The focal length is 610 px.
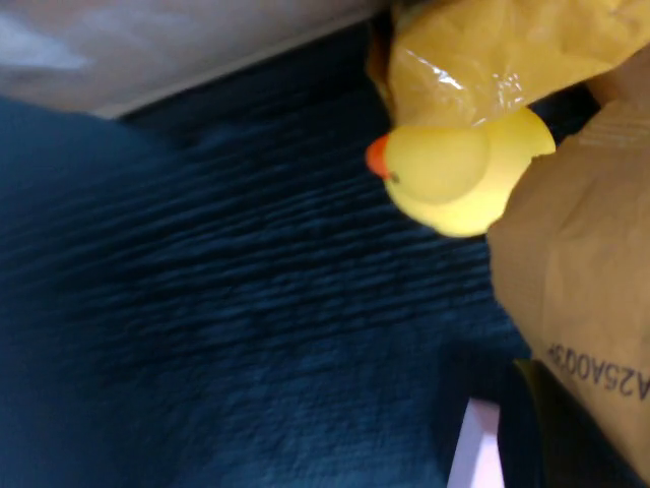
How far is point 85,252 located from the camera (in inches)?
9.36

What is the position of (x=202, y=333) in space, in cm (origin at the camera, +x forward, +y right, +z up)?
(23.1, -4.5, -3.1)

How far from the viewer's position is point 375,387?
0.221 m

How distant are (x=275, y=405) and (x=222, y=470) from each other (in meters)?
0.032

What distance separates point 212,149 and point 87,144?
0.049 meters

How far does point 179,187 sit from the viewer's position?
0.230m

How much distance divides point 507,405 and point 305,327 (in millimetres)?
116

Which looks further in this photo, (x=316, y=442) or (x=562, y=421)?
(x=316, y=442)

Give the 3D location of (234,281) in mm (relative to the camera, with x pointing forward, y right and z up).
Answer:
(228, -32, -11)

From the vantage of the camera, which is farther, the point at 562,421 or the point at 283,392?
the point at 283,392

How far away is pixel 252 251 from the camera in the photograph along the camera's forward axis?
0.743 ft

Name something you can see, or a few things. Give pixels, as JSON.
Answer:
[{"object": "yellow bag", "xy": [488, 61]}, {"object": "brown packet", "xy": [589, 276]}, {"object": "yellow toy duck", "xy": [447, 173]}]

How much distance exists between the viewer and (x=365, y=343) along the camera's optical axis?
22.1cm

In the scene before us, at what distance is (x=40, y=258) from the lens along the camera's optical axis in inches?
9.47

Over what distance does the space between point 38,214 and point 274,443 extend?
5.00 inches

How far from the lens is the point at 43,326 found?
9.50 inches

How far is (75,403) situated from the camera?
0.240 meters
